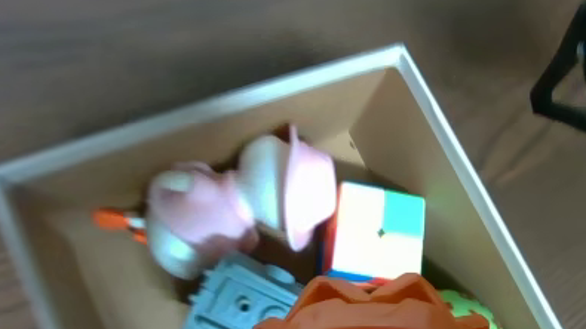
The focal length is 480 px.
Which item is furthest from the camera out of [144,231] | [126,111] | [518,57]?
[518,57]

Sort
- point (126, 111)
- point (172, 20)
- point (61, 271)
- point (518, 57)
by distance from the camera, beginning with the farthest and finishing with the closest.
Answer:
point (518, 57)
point (172, 20)
point (126, 111)
point (61, 271)

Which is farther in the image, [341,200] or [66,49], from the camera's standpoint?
[66,49]

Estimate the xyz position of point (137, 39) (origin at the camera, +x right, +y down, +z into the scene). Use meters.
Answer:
(-0.098, -0.079, 0.332)

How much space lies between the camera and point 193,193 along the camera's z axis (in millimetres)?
239

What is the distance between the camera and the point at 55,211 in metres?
0.244

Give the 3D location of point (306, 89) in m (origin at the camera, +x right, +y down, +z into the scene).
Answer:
(0.007, -0.036, 0.237)

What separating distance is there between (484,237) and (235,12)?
23.3 centimetres

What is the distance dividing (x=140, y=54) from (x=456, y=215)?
22.3 cm

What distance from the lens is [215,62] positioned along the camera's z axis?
336mm

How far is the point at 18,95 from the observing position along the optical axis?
0.306 metres

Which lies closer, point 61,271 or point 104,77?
point 61,271

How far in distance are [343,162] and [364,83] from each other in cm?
7.8

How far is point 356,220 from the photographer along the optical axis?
0.805 ft

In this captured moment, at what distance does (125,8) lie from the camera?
1.111 ft

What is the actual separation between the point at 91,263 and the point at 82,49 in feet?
0.438

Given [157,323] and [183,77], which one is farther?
[183,77]

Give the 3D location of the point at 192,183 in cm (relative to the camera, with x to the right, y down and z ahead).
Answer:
(-4.7, 0.9, 24.1)

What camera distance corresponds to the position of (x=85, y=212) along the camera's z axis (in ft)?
0.847

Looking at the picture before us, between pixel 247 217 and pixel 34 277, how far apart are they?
9.2 centimetres

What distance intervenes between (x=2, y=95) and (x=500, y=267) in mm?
291

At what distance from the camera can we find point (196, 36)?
0.341m

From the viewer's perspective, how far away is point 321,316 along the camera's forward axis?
7.6 cm
